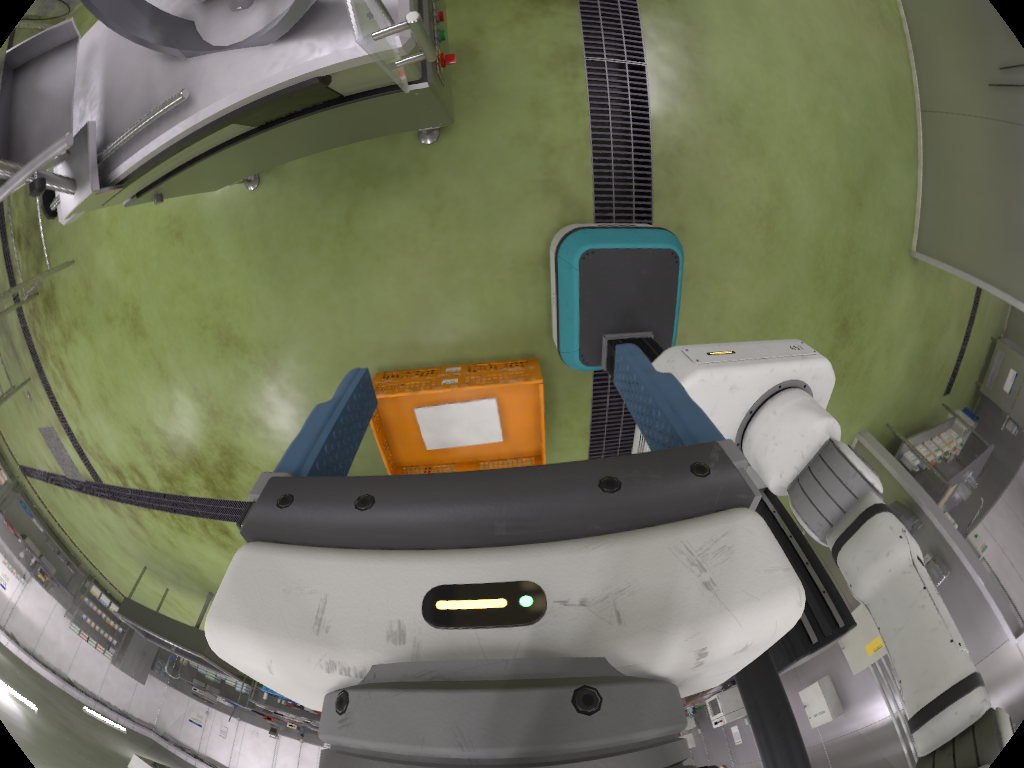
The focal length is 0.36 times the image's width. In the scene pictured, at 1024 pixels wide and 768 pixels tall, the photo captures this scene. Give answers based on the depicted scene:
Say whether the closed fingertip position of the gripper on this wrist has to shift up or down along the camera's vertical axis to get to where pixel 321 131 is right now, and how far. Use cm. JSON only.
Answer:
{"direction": "up", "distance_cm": 56.8}

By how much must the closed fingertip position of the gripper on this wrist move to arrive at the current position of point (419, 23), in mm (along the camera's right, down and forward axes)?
(-62, -272, 16)

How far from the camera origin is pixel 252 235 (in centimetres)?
115.9

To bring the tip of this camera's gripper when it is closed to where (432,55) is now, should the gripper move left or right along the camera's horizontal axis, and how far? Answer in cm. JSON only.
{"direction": "left", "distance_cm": 6.7}

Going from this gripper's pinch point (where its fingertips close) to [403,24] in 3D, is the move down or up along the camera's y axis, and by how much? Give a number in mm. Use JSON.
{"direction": "up", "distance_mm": 272}

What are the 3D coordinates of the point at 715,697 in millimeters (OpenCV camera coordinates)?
(2481, 3822, 2844)

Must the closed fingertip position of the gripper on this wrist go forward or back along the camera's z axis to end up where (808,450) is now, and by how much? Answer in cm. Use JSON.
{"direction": "forward", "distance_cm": 21.2}

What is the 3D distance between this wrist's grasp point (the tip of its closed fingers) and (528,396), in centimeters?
131.0

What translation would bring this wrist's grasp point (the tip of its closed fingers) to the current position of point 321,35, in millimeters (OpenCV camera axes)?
(-227, -427, 101)

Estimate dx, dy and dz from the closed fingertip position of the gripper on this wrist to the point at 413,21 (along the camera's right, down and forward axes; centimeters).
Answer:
(-6.5, -26.7, 1.0)

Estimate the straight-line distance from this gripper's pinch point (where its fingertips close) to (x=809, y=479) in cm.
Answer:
44.0

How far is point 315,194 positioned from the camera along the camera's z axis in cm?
111.9

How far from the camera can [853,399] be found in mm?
1767

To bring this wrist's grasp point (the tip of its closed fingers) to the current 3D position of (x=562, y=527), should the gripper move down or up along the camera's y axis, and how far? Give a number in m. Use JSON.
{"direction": "down", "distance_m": 0.030}

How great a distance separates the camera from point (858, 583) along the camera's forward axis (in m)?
0.214

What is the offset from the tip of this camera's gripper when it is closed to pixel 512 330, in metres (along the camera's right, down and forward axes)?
(0.011, -0.207, 1.283)

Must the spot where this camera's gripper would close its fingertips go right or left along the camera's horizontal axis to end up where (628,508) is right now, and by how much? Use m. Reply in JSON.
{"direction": "right", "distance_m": 0.031}

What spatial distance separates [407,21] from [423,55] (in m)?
0.088
